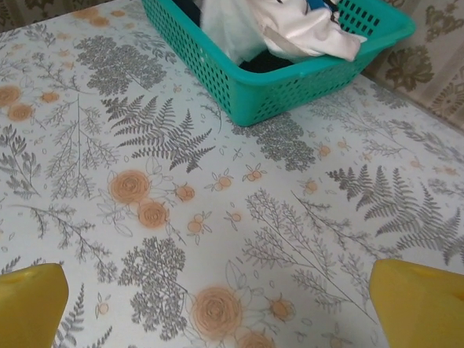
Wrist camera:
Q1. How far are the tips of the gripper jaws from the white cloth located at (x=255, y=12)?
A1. The white cloth located at (x=255, y=12) is 27.5 centimeters away.

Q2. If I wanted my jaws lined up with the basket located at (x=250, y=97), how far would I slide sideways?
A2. 3.6 centimeters to the right to line up with the basket.

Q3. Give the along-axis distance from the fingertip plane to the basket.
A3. Around 23.9 centimeters to go.

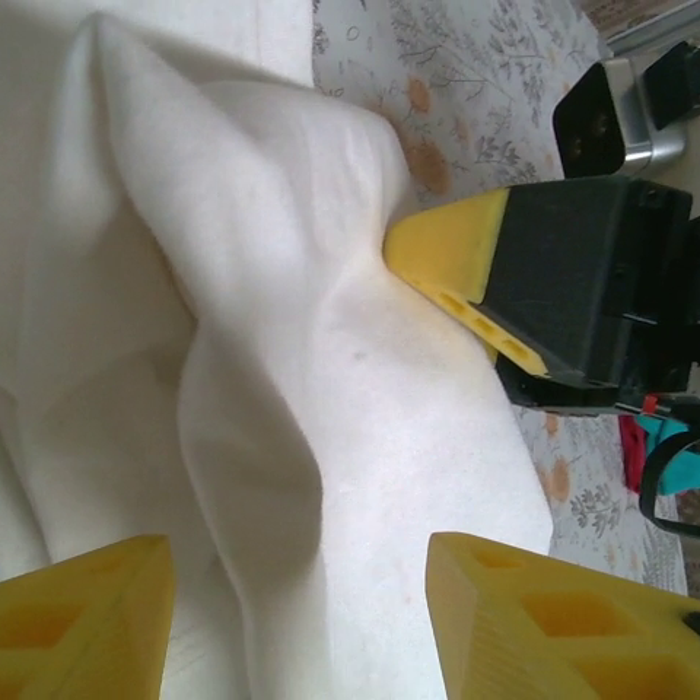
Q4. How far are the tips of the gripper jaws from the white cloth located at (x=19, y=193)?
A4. The white cloth is 10.7 centimeters away.

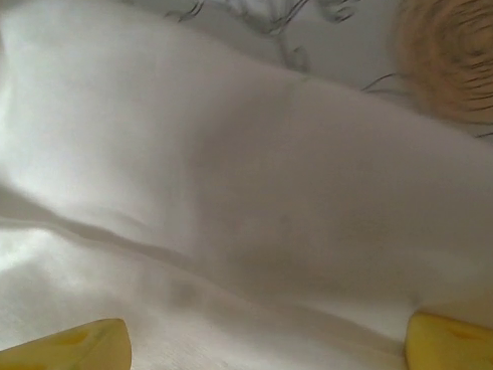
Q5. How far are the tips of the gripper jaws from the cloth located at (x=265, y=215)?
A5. The cloth located at (x=265, y=215) is 3.0 centimeters away.

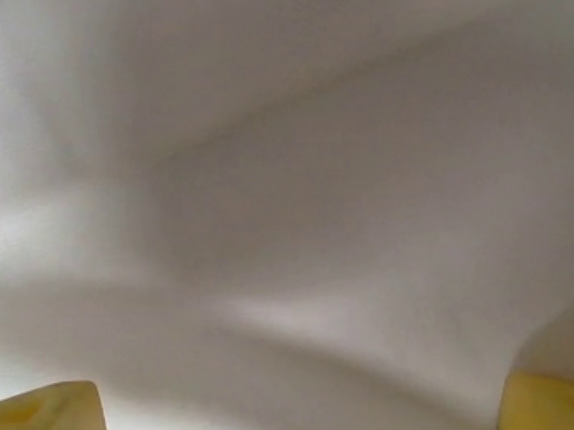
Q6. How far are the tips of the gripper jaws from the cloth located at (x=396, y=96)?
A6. The cloth located at (x=396, y=96) is 4.8 centimeters away.

